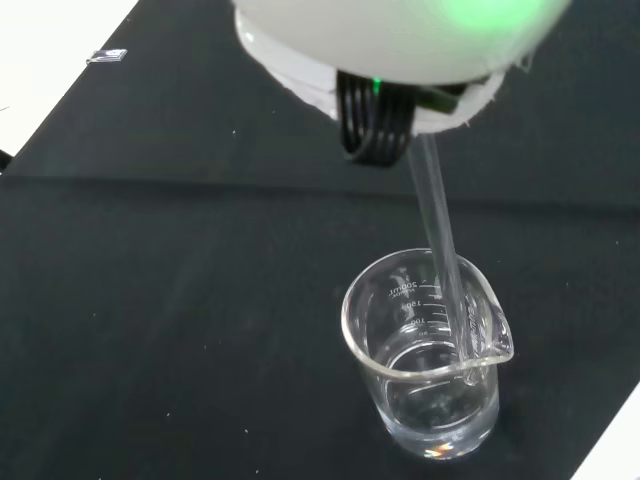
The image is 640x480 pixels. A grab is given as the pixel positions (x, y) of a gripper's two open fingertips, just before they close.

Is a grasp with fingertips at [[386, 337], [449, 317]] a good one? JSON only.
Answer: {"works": false, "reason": "too_narrow"}

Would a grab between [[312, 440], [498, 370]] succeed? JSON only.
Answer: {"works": false, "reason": "finger_hits_object"}

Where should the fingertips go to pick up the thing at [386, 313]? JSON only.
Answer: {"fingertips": [[331, 357], [523, 324]]}

